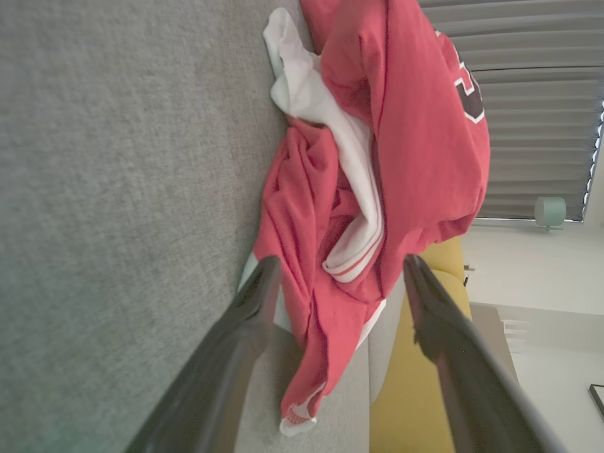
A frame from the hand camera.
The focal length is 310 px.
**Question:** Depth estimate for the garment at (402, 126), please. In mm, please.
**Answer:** About 122 mm

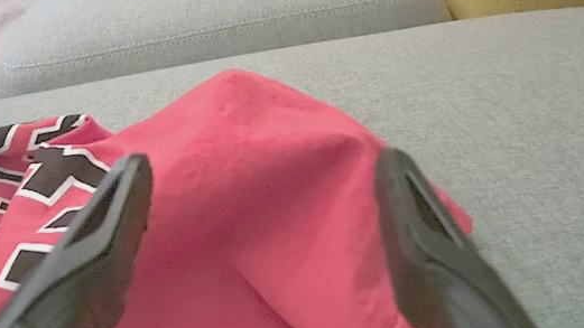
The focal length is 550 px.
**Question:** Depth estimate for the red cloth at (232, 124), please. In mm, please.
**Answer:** About 205 mm

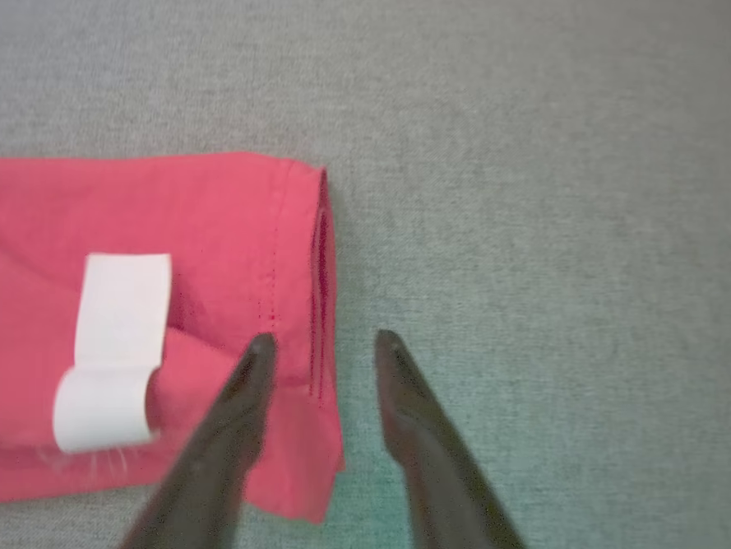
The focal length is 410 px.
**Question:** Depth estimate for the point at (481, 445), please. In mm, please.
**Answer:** About 138 mm

